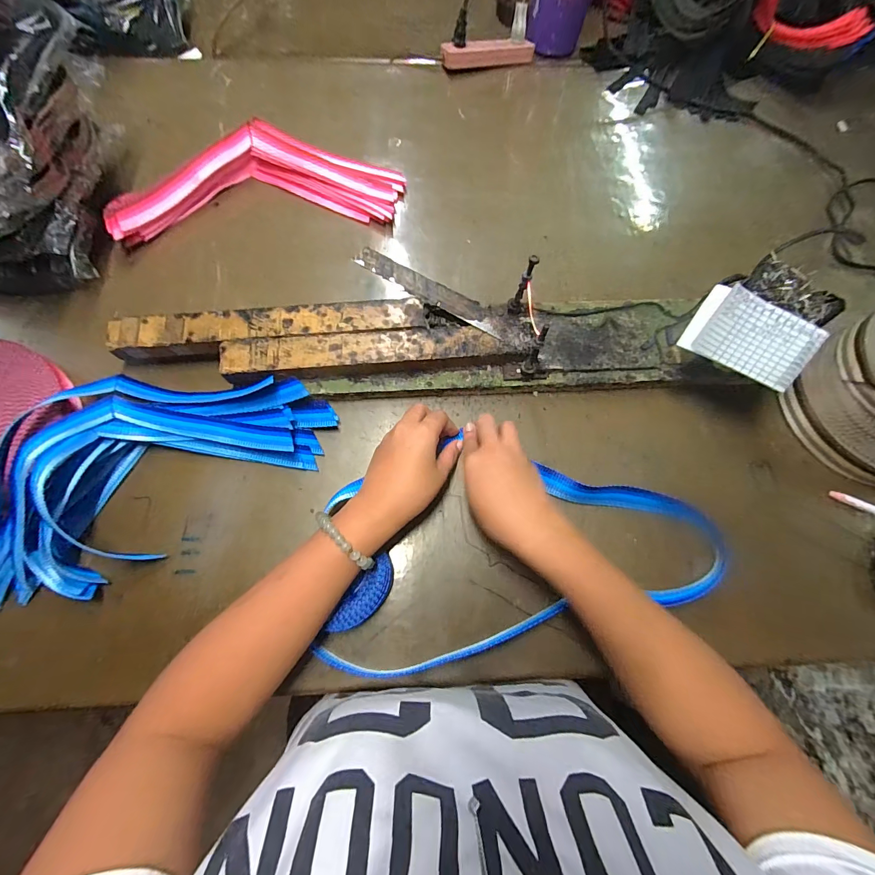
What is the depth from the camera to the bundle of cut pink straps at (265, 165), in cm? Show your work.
Opposite edges: (104, 210), (406, 182)
Physical size across the line of sight ~ 39.0 cm
Apparent size = sqrt((406 - 104)**2 + (210 - 182)**2) = 303 px
Focal length ~ 390 px
Distance from the camera = focal length * physical size / apparent size = 390 * 39.0 / 303 = 50.2 cm
